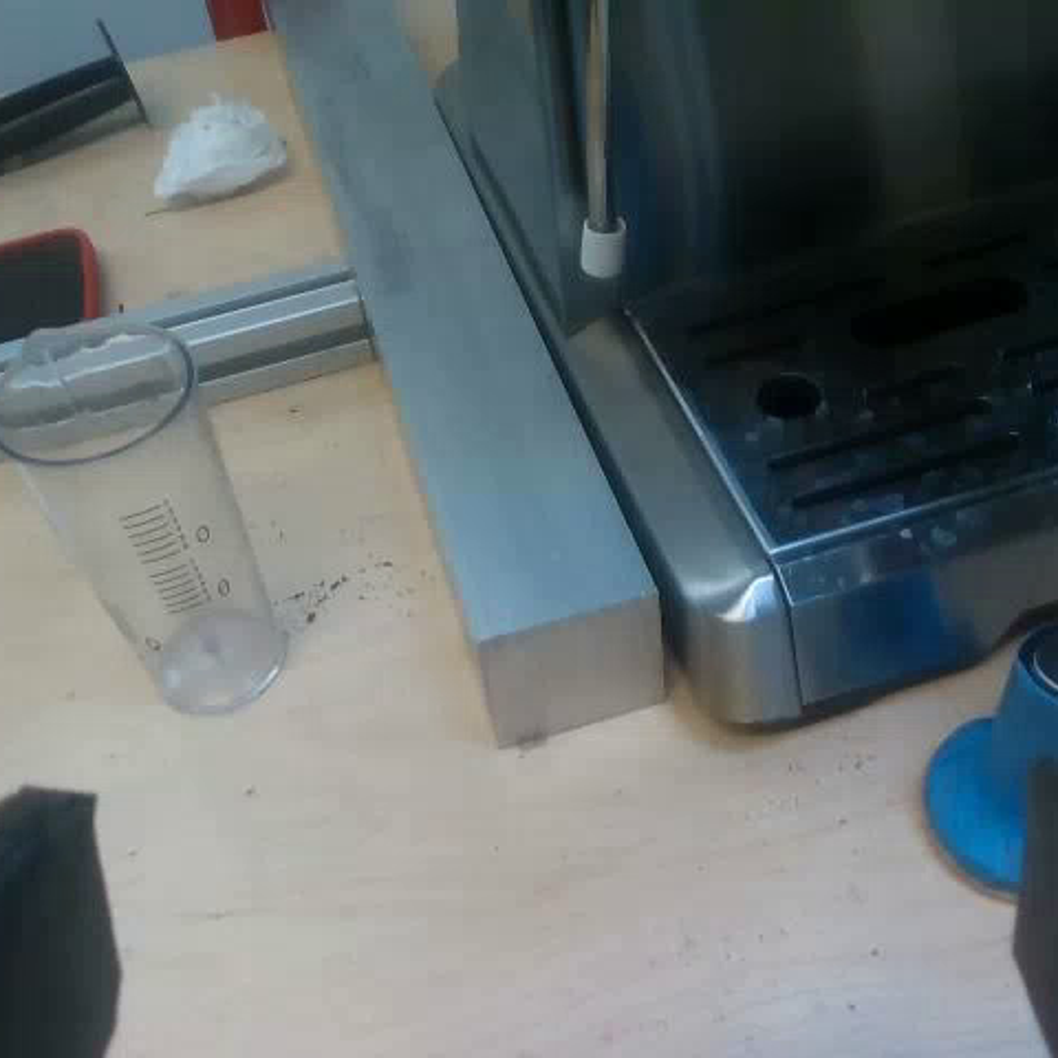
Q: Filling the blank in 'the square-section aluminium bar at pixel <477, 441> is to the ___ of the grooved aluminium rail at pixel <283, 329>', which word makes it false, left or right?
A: left
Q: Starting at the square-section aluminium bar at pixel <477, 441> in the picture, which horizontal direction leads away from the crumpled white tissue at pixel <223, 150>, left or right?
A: right
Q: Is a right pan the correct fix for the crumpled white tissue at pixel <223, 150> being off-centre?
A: no
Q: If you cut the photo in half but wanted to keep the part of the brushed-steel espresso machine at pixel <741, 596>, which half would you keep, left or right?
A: right
